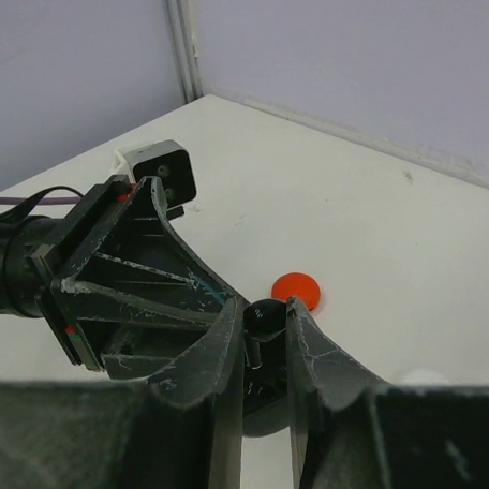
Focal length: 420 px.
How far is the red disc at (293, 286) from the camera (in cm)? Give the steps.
Actual size ≈ 4.6 cm
Edge pixels: (276, 281), (320, 295)
Size in the image = √((320 - 276)² + (295 - 281)²) = 46 px
Distance = focal length × actual size / size in the image = 420 × 4.6 / 46 = 42.0 cm
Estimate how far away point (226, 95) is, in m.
0.794
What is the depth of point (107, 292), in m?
0.175
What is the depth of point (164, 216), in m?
0.221
